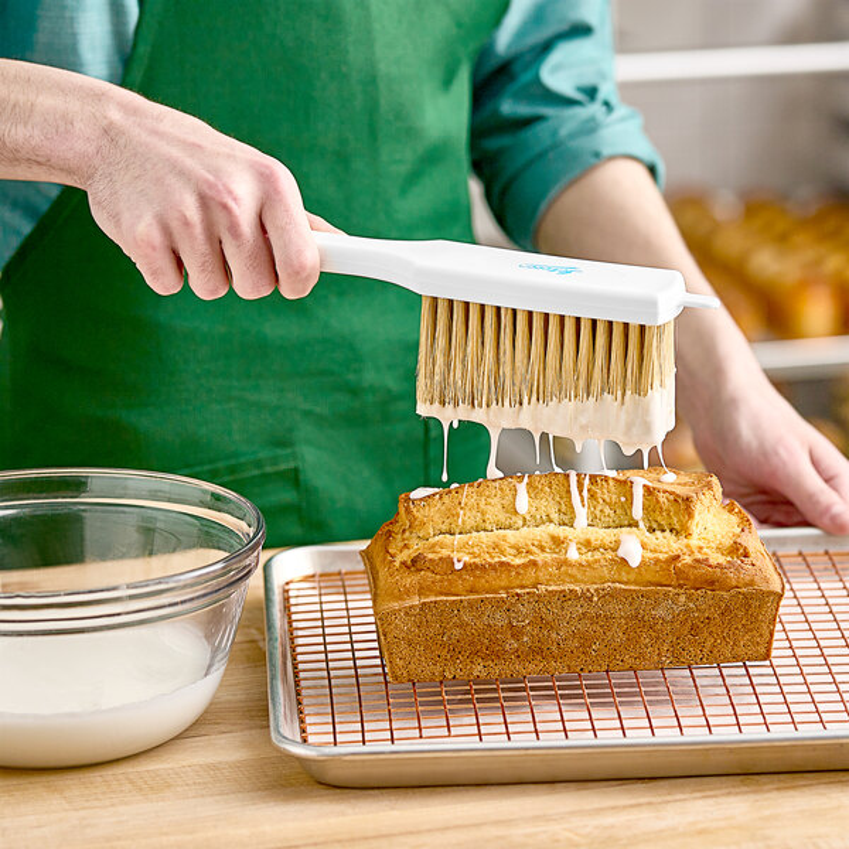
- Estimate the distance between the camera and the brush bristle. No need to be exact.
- ~1051 millimetres
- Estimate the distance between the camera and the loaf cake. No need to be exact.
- ~1042 millimetres
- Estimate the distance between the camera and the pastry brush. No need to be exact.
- ~1043 millimetres
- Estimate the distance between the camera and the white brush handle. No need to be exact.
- ~1011 millimetres
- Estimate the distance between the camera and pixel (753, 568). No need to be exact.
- ~1049 millimetres
